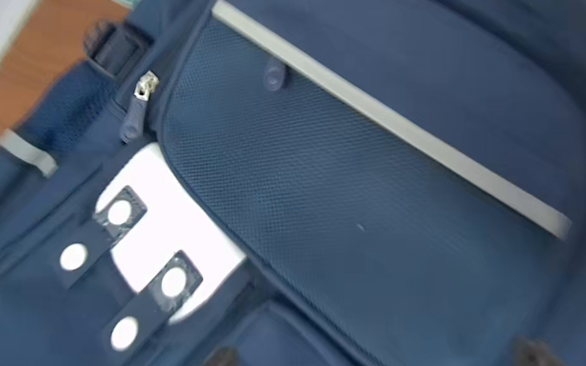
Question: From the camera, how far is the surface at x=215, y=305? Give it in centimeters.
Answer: about 24.6 cm

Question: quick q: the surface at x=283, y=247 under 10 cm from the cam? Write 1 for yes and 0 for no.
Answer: 0

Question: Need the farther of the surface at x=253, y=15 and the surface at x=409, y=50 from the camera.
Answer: the surface at x=253, y=15

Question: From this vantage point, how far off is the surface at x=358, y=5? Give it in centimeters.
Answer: about 22.4 cm

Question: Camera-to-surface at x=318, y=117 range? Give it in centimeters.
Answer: about 23.2 cm

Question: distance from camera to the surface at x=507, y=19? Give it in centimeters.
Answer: about 20.3 cm

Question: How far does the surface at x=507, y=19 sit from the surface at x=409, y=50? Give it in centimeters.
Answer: about 5.4 cm

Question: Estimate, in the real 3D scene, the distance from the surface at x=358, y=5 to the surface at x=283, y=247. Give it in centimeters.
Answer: about 12.8 cm

